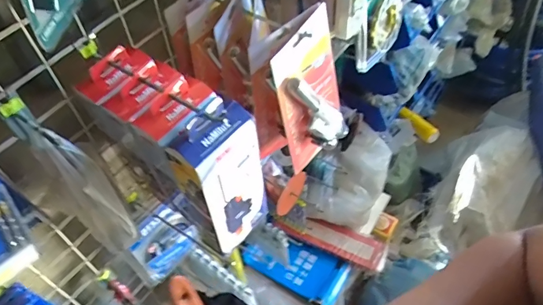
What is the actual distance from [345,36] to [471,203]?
2.835 ft

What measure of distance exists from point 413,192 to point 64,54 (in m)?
1.33

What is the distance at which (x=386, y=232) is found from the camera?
1.35m

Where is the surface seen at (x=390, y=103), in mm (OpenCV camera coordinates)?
(322, -132, 1106)

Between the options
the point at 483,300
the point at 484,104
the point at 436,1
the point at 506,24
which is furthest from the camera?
the point at 484,104

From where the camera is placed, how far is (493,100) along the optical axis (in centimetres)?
184.5

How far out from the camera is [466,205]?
4.097 ft

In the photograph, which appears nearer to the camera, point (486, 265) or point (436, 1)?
point (486, 265)

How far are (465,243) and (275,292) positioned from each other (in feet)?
2.08

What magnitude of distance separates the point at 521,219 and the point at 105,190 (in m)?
1.18

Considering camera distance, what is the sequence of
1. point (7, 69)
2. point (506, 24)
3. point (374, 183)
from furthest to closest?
1. point (506, 24)
2. point (374, 183)
3. point (7, 69)

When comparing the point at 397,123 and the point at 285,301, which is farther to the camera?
the point at 397,123

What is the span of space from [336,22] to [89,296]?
627 millimetres

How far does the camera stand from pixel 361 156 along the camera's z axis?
3.529ft

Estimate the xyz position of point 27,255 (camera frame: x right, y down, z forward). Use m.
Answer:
(-0.267, 0.113, 0.448)

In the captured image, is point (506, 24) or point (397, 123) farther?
point (506, 24)

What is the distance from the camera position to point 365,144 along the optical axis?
1.04 metres

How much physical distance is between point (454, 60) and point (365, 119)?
61.9 cm

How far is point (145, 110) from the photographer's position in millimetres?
416

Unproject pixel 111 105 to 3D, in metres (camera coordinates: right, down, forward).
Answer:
(-0.171, -0.050, 0.439)

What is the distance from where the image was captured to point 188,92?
44.1cm

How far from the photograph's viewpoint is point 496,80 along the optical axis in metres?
1.72

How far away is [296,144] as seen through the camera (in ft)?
1.86
